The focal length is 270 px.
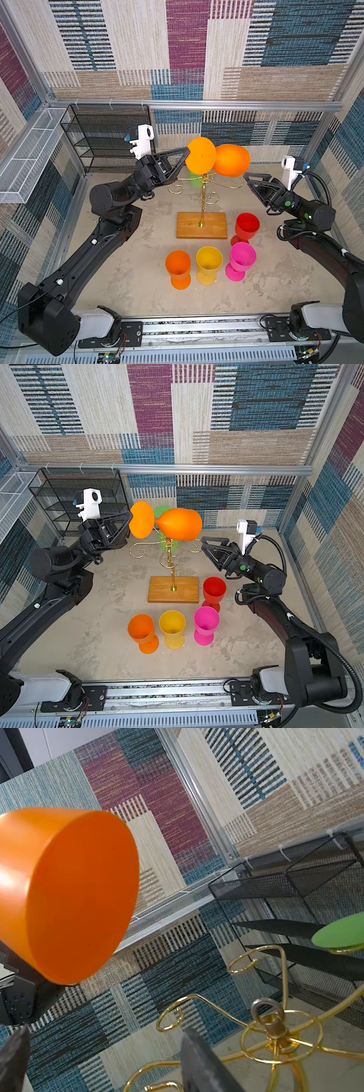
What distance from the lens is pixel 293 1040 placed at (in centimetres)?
22.9

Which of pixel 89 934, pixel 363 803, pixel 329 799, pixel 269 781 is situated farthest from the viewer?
pixel 269 781

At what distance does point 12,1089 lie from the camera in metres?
0.069

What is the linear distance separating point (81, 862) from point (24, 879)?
28 millimetres

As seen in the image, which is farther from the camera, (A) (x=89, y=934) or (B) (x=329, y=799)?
(B) (x=329, y=799)

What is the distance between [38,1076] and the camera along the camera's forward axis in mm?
733

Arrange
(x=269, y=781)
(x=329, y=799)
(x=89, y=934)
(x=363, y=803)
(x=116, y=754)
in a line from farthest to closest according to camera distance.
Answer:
(x=116, y=754) → (x=269, y=781) → (x=329, y=799) → (x=363, y=803) → (x=89, y=934)

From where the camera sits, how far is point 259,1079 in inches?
26.34

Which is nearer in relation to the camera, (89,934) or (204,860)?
(89,934)

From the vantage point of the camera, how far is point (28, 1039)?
0.082 meters

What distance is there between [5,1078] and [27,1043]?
2.0cm

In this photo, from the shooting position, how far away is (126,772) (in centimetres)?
82.6

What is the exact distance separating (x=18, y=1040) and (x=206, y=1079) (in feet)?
0.181

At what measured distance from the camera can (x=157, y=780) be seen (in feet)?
2.825

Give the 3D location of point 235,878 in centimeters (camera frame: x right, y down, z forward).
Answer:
(13.8, -8.6, 82.7)

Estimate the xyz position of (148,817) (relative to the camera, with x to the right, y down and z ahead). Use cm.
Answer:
(-11.0, -27.9, 84.9)

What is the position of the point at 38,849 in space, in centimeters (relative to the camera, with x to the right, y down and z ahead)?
(-5.6, -2.2, 9.3)

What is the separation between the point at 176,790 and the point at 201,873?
0.875ft

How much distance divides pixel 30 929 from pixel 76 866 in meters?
0.032

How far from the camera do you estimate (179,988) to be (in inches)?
34.60

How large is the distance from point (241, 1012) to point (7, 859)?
932 millimetres

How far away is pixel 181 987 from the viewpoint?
2.889 feet
